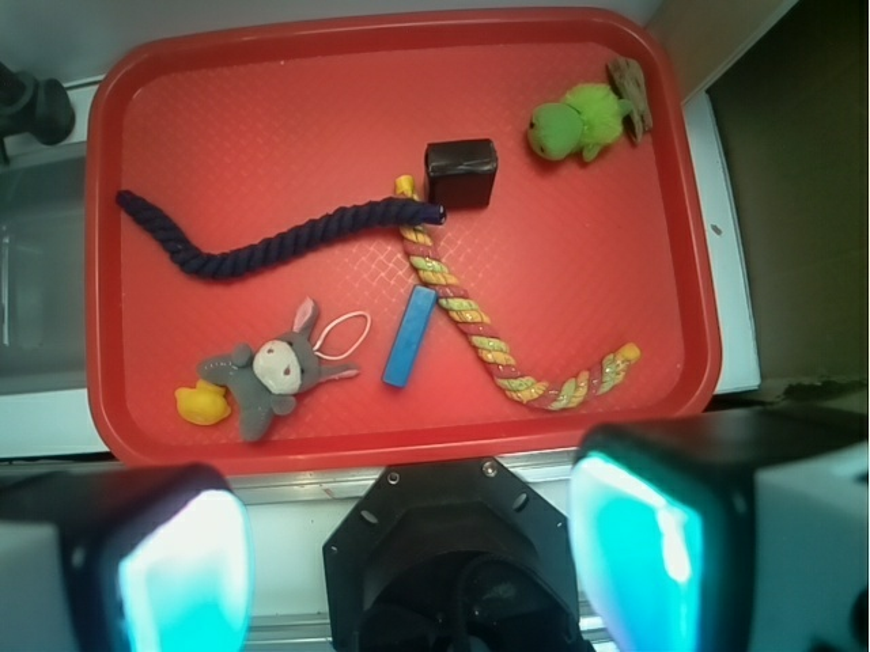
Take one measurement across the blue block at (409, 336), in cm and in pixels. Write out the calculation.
Real size ≈ 6.3 cm
Edges: (392, 385), (427, 288)
Size in pixels = √((427 - 392)² + (385 - 288)²) = 103 px
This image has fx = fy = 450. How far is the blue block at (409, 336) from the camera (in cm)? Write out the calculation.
Distance = focal length · real size / size in pixels = 450 · 6.3 / 103 = 27.5 cm
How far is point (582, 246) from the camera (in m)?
0.302
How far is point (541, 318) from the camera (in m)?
0.298
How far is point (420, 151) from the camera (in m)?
0.302
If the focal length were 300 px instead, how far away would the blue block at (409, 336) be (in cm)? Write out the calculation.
Distance = focal length · real size / size in pixels = 300 · 6.3 / 103 = 18.3 cm
